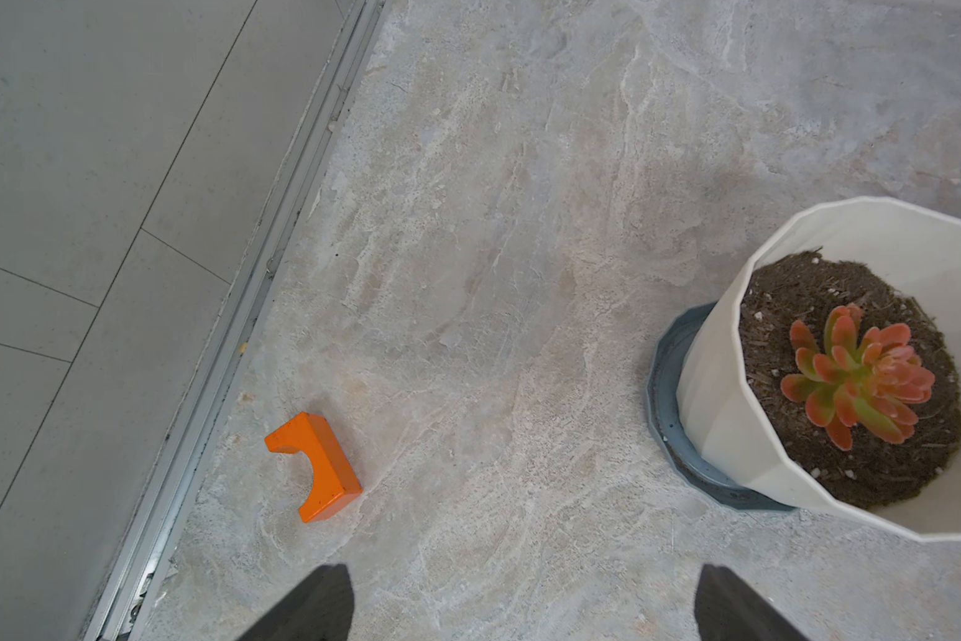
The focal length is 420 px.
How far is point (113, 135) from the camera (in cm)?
26.6
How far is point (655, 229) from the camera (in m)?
0.333
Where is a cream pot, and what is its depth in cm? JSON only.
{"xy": [718, 405], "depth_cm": 19.6}
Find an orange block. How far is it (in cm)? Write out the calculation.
Pixel: (316, 463)
Edges: (289, 421), (336, 512)
Apparent size = √((336 − 289)² + (512 − 421)²) = 102 px
Physical size ≈ 6.4 cm
Depth = focal length × physical size ÷ apparent size = 420 × 6.4 ÷ 102 = 26.4 cm
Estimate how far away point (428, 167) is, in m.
0.356
